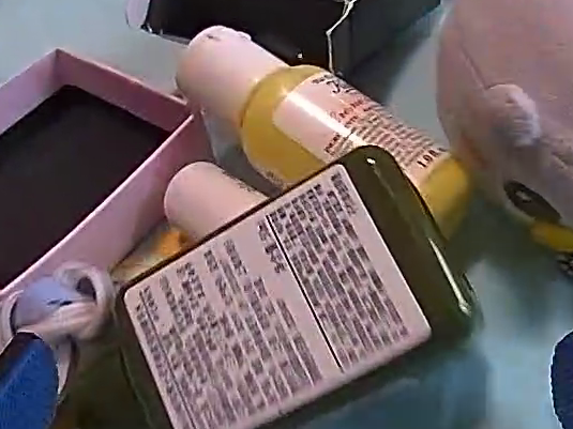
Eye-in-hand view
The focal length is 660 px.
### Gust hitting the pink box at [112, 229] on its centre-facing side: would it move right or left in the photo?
left

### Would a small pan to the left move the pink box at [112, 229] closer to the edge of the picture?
no

